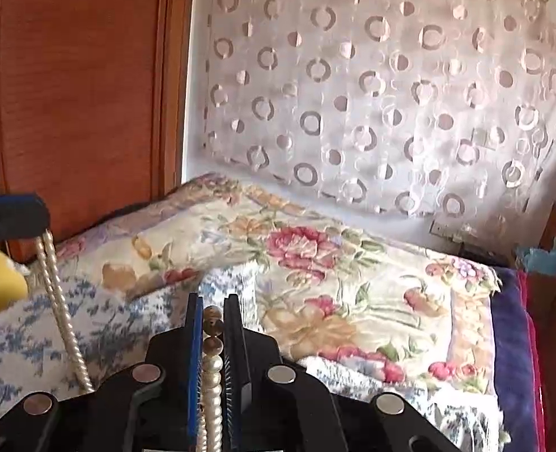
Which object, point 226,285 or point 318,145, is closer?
point 226,285

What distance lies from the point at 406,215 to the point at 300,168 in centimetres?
72.6

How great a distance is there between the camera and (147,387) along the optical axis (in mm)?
71

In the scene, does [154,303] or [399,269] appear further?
[399,269]

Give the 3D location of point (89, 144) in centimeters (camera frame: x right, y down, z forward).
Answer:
(-61.9, -27.6, 102.0)

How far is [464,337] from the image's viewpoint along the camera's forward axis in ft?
2.98

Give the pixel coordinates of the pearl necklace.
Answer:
[211,409]

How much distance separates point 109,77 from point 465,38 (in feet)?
5.86

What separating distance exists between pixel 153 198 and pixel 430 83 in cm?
158.0

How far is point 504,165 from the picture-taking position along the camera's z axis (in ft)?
5.52

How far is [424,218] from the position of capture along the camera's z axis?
2.01 meters

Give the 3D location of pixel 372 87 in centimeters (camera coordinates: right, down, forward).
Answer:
(56.2, -77.5, 183.8)

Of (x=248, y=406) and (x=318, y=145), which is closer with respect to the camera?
(x=248, y=406)

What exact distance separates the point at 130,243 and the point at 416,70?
170.2 cm

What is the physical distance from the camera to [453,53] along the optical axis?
62.43 inches

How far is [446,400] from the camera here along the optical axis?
66.8cm

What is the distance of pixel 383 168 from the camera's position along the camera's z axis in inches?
78.60

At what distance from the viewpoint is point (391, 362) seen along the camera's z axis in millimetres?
782
